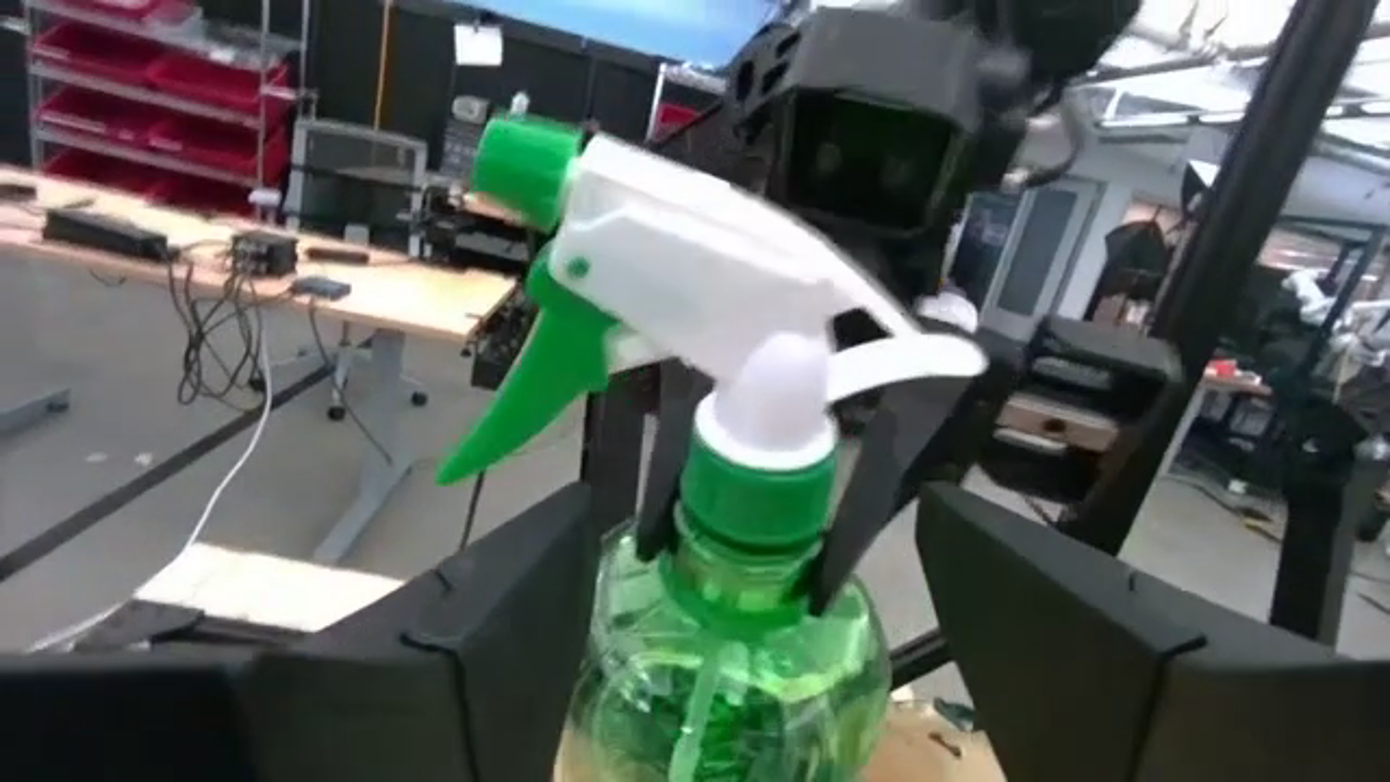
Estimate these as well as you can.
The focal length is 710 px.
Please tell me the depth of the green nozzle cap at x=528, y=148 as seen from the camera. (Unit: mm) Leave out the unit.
107

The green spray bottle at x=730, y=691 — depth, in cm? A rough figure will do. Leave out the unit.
14

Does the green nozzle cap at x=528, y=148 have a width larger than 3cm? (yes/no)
No

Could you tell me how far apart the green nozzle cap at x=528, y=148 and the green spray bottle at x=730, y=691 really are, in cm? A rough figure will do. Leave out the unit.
11

